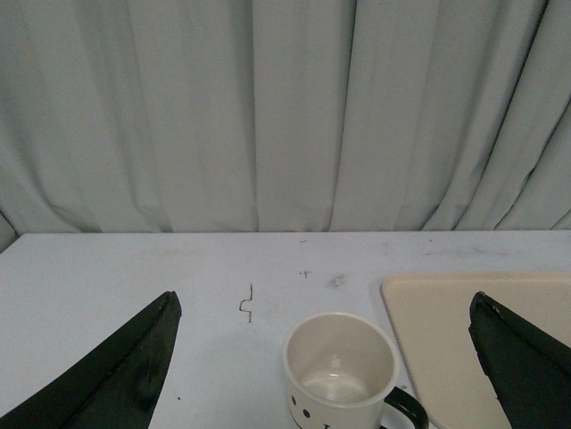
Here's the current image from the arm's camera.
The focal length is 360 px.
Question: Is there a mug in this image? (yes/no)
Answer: yes

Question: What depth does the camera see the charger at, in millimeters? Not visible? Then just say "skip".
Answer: skip

